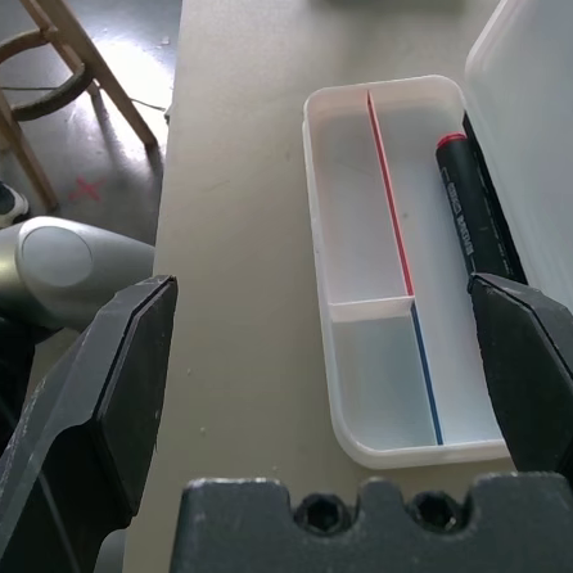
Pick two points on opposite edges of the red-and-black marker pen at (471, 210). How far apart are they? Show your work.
Physical size: about 1.6 cm
Edges: (454, 216), (489, 204)
Apparent size = sqrt((489 - 454)^2 + (216 - 204)^2) = 37 px
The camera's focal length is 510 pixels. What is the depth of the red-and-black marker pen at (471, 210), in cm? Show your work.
Distance = focal length * physical size / apparent size = 510 * 1.6 / 37 = 22.1 cm
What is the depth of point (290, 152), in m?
0.28
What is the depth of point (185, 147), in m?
0.29
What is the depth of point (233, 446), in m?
0.20
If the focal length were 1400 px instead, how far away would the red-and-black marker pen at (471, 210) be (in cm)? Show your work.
Distance = focal length * physical size / apparent size = 1400 * 1.6 / 37 = 60.5 cm
